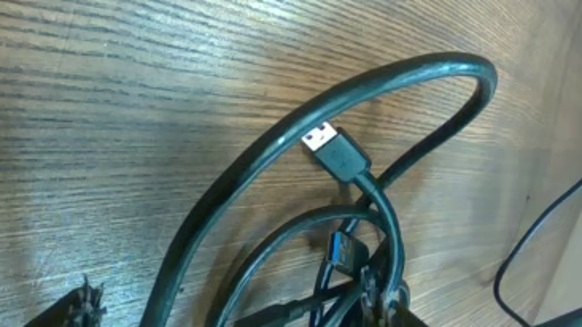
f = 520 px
### hey which is further back, the spot at pixel (352, 3) or the spot at pixel (80, 21)
Tell me briefly.
That's the spot at pixel (352, 3).

### hey which is further back, the spot at pixel (151, 130) or the spot at pixel (0, 226)
Tell me briefly.
That's the spot at pixel (151, 130).

### hey which is further back, the spot at pixel (10, 242) or the spot at pixel (407, 270)
Tell me briefly.
That's the spot at pixel (407, 270).

